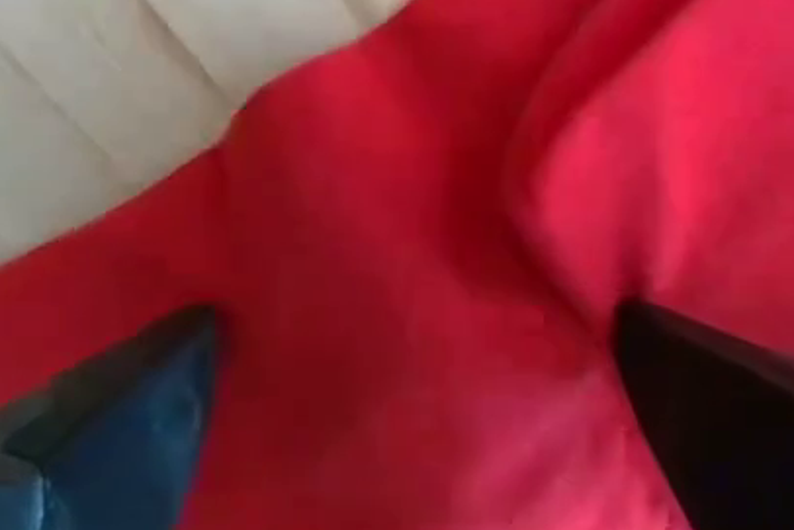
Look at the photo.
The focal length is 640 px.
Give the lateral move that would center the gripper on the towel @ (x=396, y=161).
About 0.2 in to the left.

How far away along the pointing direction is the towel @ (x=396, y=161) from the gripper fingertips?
It's 0.4 in.

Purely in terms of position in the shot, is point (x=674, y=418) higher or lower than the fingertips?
Point (x=674, y=418) is lower in the shot.

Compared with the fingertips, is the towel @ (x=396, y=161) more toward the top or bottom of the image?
The towel @ (x=396, y=161) is closer to the top edge than the fingertips.

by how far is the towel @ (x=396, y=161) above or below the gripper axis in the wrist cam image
Around 1.1 in up, I think.

